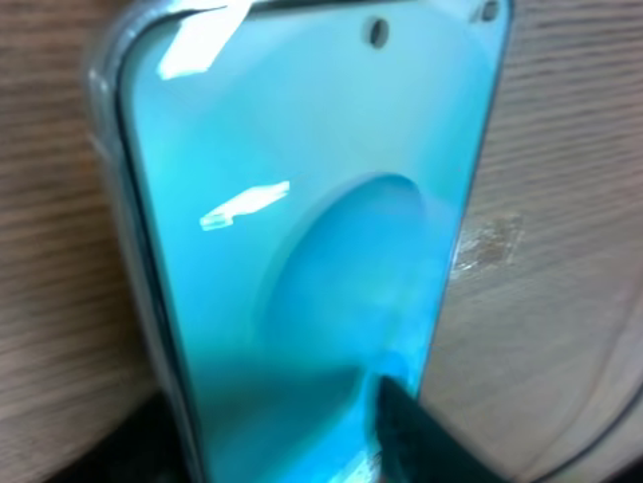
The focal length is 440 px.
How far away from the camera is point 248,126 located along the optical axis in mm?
61

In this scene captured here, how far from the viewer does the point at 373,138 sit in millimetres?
73

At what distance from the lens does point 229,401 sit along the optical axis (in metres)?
0.08

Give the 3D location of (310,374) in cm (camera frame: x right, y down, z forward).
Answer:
(-0.3, 2.7, 8.9)

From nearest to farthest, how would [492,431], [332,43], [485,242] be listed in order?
[332,43]
[485,242]
[492,431]

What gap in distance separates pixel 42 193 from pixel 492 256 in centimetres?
11.5

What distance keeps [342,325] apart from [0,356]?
64 mm

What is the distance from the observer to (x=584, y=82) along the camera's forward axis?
0.11 meters

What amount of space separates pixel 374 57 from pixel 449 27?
0.01 m

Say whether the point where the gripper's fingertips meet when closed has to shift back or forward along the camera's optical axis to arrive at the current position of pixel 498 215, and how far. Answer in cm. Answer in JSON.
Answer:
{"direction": "forward", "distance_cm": 2.7}

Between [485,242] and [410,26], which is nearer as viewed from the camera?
[410,26]

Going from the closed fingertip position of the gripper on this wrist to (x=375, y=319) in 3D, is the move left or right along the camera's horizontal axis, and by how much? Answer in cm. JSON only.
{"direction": "right", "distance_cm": 1.9}

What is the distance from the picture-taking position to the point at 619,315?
8.02 inches

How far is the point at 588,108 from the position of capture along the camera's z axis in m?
0.12

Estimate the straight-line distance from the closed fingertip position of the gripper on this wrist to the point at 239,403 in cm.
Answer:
1.4

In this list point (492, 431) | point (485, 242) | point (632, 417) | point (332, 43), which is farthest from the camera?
point (632, 417)

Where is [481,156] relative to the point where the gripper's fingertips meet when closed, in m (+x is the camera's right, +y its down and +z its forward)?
(0.046, -0.054, 0.011)

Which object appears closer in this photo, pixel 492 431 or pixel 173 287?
pixel 173 287

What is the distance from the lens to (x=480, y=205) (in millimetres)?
116

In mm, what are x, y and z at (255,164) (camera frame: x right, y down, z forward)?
(-10, -11, 64)

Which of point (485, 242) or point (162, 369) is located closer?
point (162, 369)

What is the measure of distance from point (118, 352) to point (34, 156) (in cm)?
4.2

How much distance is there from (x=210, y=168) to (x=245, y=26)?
0.76 inches

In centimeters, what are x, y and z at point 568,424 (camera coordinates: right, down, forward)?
(14.2, 10.6, 25.9)

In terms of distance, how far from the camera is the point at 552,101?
0.354 ft

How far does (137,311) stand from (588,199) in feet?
0.44

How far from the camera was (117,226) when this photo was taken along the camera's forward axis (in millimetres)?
70
